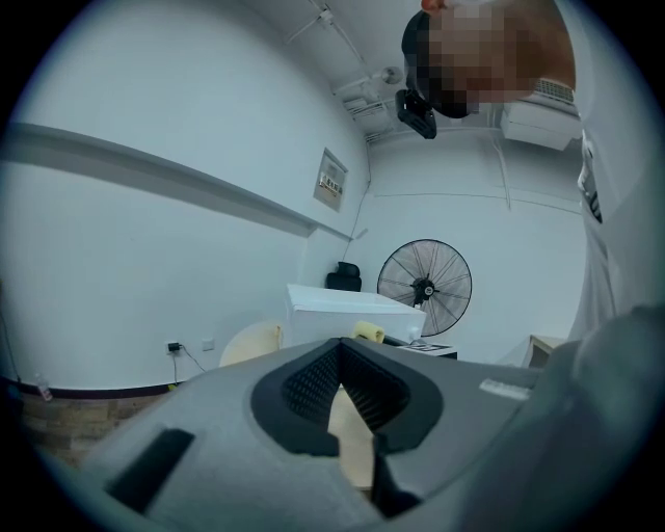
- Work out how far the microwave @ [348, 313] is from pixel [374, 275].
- 1.600 meters
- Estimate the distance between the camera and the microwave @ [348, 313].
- 0.380 meters
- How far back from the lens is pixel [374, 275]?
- 1.914 meters
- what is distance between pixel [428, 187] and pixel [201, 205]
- 2.176 meters
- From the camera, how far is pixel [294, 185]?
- 1.144 meters
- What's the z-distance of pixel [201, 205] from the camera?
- 0.756 meters
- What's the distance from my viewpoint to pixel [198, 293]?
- 0.817 meters
